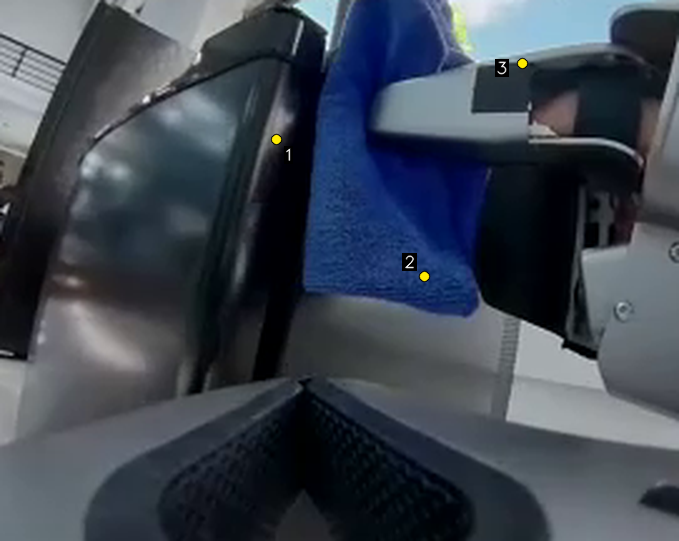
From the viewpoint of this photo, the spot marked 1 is 149 millimeters away.
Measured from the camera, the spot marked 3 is 113 millimeters away.
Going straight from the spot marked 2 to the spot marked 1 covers 86 millimeters.
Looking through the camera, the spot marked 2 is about 164 millimeters away.
